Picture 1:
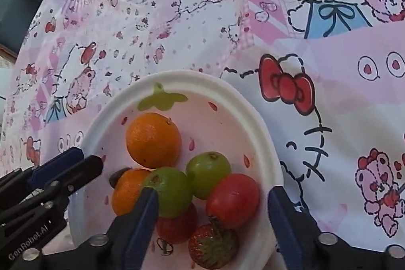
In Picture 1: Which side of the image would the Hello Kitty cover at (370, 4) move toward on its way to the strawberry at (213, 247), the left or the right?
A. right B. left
B
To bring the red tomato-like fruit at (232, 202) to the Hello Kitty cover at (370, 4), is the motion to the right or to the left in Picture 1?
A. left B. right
B
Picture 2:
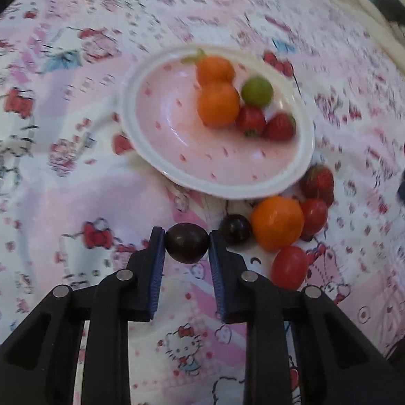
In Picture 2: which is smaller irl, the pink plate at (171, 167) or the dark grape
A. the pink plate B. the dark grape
B
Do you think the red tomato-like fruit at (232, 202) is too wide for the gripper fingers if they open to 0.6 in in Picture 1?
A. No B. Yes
B
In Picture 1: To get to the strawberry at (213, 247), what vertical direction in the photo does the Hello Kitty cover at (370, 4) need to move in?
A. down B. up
A
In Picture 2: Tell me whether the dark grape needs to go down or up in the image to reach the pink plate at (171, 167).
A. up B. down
A
